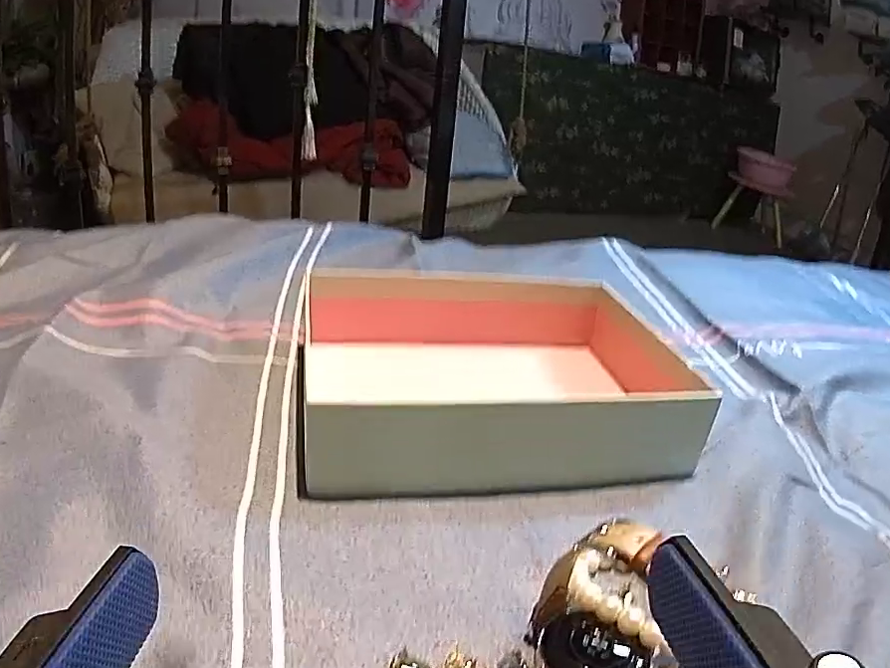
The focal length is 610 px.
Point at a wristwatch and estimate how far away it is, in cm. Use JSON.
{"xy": [597, 641], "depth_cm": 18.4}
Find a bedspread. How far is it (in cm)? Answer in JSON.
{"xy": [28, 403], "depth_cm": 28.2}
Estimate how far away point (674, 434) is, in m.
0.275
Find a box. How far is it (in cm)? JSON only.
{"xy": [409, 412], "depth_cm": 24.7}
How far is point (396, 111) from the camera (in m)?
1.563
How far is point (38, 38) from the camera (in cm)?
165.0
